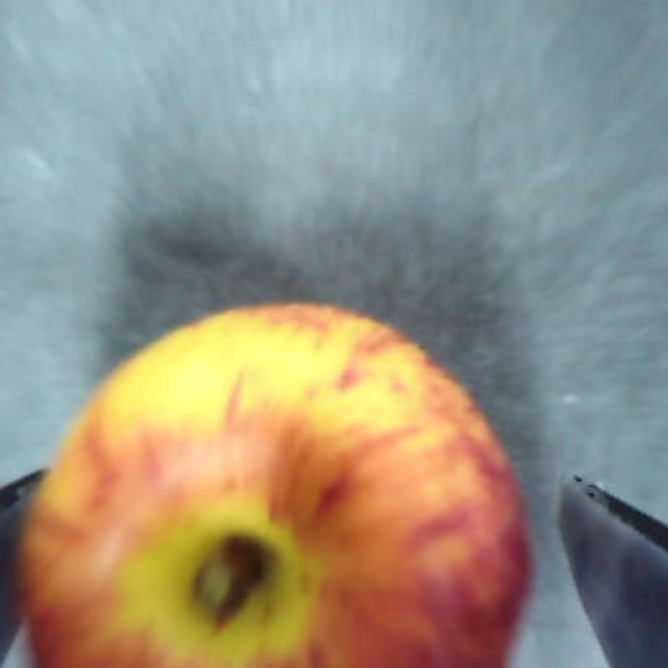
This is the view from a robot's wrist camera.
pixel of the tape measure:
No tape measure in this image.
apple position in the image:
274,522
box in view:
No.
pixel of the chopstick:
Not in the image.
